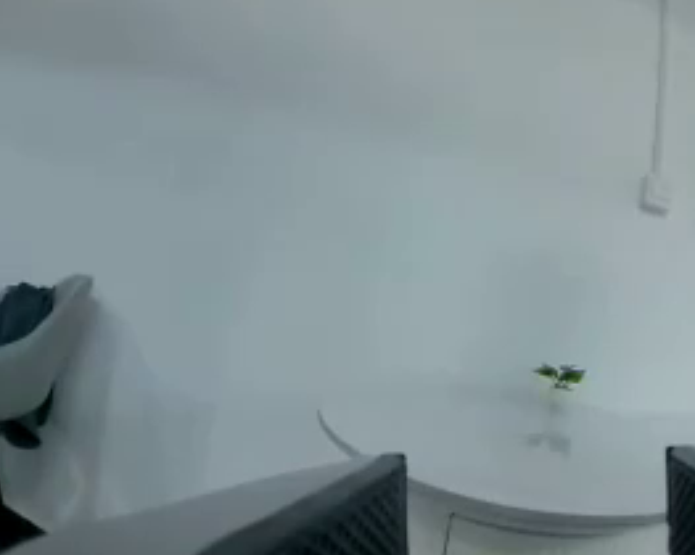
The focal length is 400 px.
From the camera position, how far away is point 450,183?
34.32 inches

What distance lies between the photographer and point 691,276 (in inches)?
29.06

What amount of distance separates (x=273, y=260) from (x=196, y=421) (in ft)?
1.245

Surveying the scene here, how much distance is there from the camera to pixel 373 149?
0.911 metres

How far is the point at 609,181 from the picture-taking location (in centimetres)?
80.8

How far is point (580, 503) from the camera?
243mm

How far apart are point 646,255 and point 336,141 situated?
0.799 metres

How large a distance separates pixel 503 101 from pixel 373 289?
556 millimetres

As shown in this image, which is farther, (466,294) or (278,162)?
(278,162)

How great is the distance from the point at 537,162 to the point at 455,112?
23.6cm

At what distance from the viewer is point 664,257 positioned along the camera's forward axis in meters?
0.758

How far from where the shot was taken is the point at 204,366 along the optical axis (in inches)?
35.81

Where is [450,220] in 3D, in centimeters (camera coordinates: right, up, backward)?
(22.0, 12.5, -86.0)

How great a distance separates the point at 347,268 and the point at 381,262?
0.073m

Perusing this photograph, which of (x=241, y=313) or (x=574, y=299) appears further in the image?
(x=241, y=313)

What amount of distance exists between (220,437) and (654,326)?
101.4 cm

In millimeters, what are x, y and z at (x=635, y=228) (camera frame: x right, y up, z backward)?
(681, 117, -781)

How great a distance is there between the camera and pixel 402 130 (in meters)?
0.906

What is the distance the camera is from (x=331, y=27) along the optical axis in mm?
979

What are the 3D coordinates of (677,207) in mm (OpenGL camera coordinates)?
(825, 181, -765)

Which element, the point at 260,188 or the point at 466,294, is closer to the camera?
the point at 466,294
